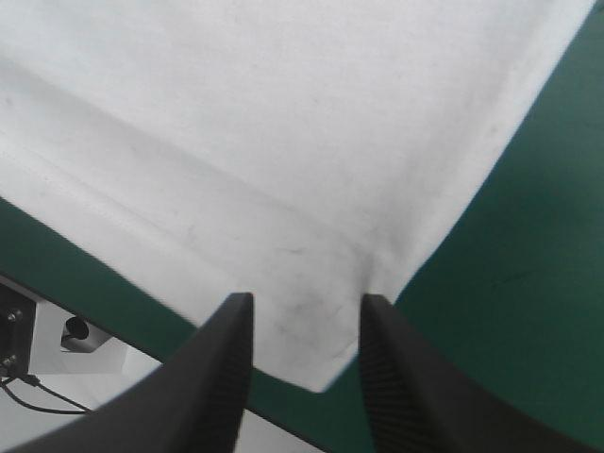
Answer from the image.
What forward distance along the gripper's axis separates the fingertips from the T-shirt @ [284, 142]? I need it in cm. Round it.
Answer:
Approximately 4 centimetres
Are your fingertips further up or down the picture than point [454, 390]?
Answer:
Up
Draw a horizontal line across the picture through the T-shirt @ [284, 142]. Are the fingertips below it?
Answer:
Yes
